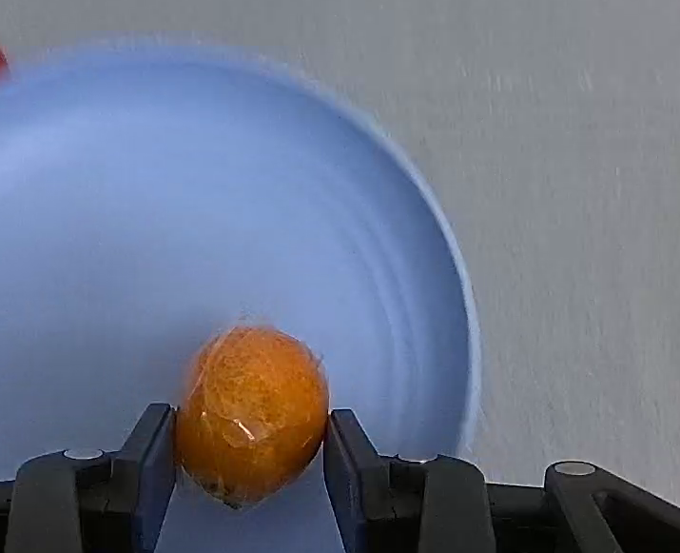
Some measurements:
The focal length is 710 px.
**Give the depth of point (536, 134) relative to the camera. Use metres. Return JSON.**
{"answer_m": 0.24}

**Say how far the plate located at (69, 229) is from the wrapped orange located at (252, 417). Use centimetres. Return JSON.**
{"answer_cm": 12}

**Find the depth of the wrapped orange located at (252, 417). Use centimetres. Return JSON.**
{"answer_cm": 13}

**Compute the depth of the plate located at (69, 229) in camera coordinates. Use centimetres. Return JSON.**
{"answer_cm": 22}

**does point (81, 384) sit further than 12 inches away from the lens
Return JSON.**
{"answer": false}

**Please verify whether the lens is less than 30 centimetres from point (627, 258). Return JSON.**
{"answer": true}

